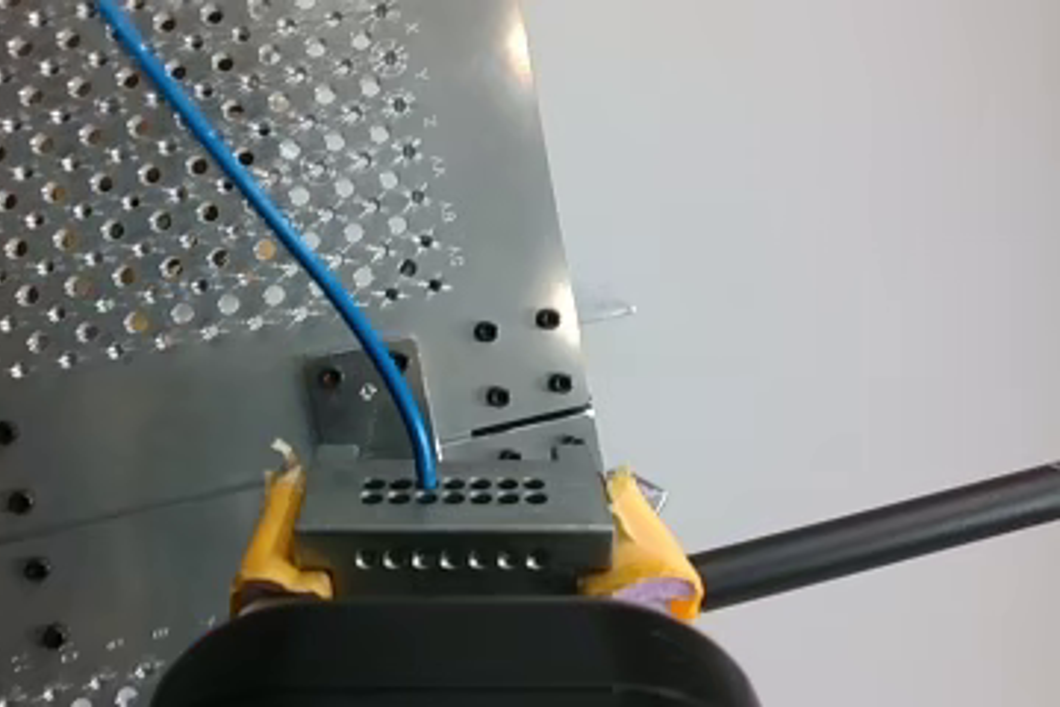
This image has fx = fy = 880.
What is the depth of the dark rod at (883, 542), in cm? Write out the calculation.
Actual size: about 2.7 cm
Edge pixels: (875, 511), (888, 562)
Apparent size = sqrt((888 - 875)^2 + (562 - 511)^2) = 53 px
Distance from the camera = focal length * actual size / apparent size = 880 * 2.7 / 53 = 44.8 cm
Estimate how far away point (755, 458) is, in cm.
46.1
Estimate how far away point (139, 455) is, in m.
0.387
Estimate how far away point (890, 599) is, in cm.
46.6
